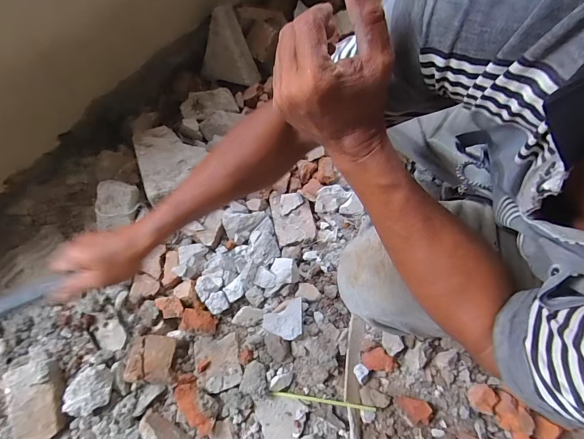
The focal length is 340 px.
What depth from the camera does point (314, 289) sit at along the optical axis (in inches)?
27.37

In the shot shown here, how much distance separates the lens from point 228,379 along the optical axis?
646mm

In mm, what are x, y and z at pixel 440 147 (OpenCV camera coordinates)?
(240, -117, 546)

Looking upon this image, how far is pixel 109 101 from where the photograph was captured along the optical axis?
840 millimetres

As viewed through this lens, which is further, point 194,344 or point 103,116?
point 103,116

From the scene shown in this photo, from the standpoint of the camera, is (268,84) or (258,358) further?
(268,84)

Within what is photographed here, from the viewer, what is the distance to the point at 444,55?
242mm

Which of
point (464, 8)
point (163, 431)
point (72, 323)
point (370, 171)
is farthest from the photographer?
point (72, 323)

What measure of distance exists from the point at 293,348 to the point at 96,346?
1.268 ft

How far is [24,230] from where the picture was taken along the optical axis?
31.05 inches

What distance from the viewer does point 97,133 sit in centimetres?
85.9

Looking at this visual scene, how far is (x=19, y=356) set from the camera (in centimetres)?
64.3

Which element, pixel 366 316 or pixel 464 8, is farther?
pixel 366 316

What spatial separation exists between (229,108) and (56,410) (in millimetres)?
727

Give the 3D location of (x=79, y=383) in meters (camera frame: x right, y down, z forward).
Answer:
(-0.376, 0.290, 0.597)

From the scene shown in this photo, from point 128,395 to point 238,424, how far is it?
0.689 ft

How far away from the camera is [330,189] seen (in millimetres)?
746

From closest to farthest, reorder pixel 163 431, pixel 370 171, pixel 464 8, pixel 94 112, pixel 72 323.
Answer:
pixel 464 8
pixel 370 171
pixel 163 431
pixel 72 323
pixel 94 112

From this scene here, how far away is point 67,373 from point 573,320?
762 millimetres

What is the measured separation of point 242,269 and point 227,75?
51.7cm

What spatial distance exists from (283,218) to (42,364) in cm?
52.4

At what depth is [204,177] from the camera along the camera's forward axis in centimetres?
41.3

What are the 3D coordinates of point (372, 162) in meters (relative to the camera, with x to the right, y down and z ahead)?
(0.070, -0.049, 0.292)
